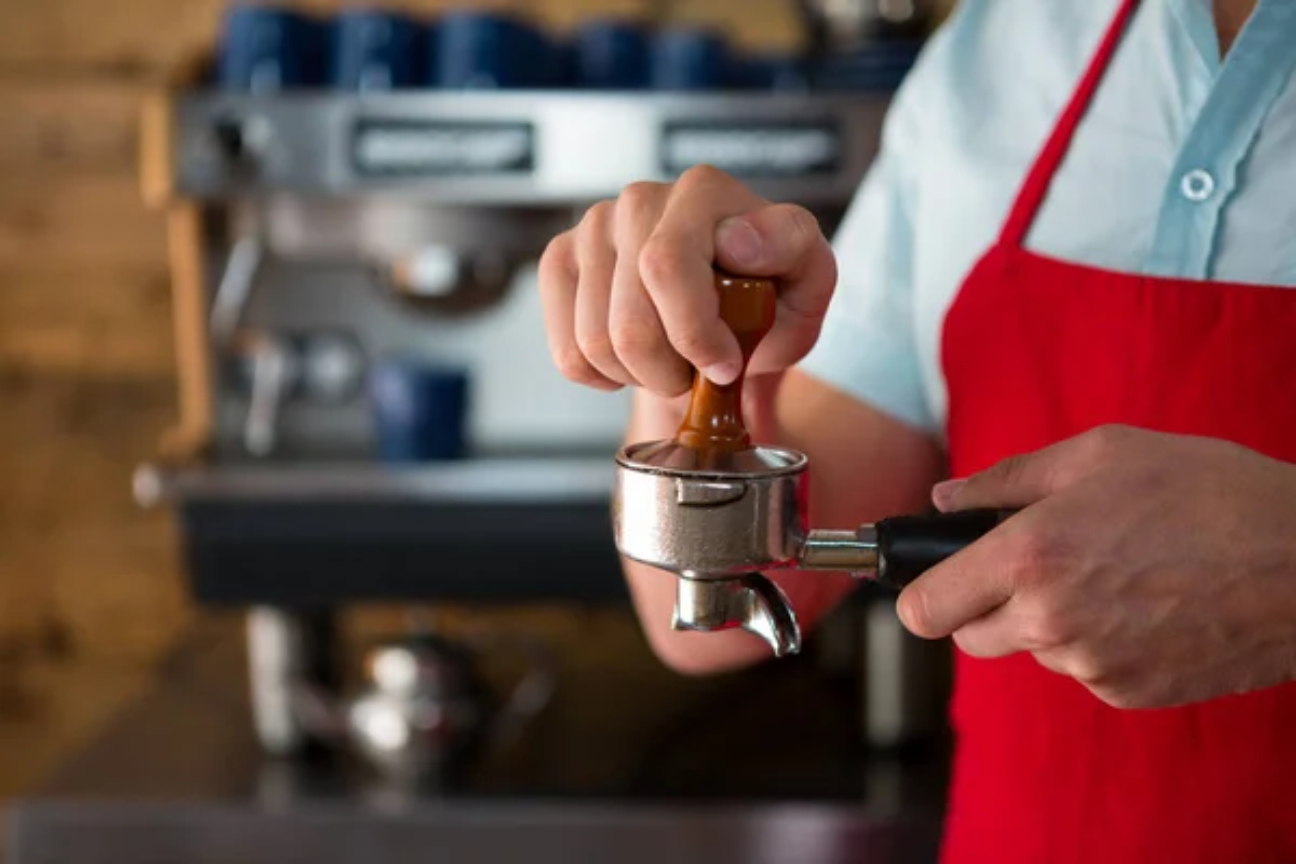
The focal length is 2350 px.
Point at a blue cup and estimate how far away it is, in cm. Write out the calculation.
Location: (491, 52)
Edges: (430, 46), (560, 61)
Size in pixels = sqrt((560 - 430)**2 + (61 - 46)**2) = 131 px
Real size ~ 9.0 cm
Depth = focal length * real size / size in pixels = 2350 * 9.0 / 131 = 161.5 cm
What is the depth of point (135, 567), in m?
2.08
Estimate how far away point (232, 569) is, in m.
1.59
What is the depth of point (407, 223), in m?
1.63
